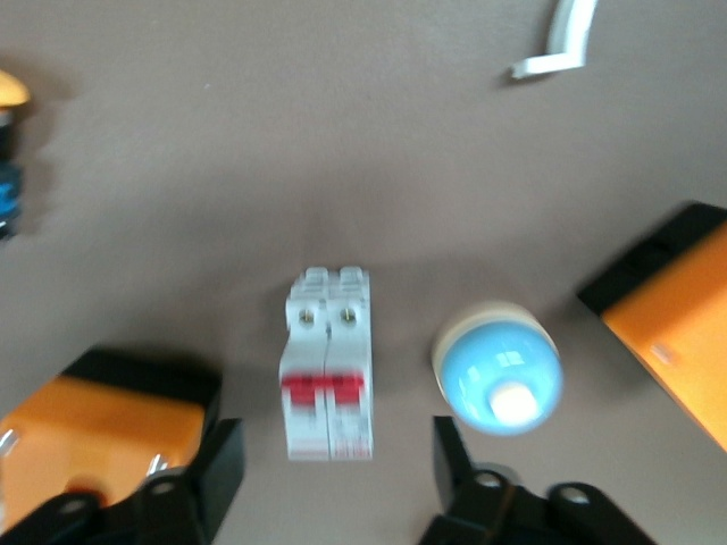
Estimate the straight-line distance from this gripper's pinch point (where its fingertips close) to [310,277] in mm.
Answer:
81

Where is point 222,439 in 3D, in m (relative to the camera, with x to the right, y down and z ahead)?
(-0.045, 0.052, 0.137)

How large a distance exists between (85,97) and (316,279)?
0.440 feet

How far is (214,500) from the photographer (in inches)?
4.91

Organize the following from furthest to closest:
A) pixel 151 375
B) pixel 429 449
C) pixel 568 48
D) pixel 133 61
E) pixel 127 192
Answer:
pixel 429 449, pixel 151 375, pixel 127 192, pixel 133 61, pixel 568 48

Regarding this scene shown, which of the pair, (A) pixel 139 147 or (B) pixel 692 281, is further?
(A) pixel 139 147

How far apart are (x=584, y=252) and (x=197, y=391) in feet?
0.698

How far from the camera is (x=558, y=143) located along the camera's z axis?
201mm

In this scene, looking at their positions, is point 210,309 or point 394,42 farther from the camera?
point 210,309

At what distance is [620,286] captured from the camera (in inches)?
8.02

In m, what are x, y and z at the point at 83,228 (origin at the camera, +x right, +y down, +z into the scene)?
(-0.143, -0.023, 0.221)

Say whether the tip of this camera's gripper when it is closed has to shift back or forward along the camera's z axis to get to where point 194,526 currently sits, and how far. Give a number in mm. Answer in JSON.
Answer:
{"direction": "back", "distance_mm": 75}

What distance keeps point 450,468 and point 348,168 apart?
139mm

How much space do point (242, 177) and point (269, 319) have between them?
0.076m

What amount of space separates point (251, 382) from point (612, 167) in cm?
21.7

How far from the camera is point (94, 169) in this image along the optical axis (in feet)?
0.689

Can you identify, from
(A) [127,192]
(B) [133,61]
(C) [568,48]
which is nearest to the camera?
(C) [568,48]

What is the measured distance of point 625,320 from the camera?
188 millimetres

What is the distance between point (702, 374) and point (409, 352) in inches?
5.09

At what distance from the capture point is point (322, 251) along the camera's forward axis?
22.2 centimetres

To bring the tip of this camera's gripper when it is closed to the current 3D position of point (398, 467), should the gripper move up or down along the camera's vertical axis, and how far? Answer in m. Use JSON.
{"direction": "down", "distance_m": 0.059}

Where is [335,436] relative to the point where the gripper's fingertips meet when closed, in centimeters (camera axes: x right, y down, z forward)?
(-0.2, 0.7, 1.7)

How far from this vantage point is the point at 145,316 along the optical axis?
0.778 feet

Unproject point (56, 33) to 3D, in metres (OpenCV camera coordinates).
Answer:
(-0.135, -0.105, 0.190)

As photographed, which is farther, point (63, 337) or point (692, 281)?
point (63, 337)

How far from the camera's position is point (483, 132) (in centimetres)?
20.0

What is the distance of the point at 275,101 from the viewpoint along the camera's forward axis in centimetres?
19.8
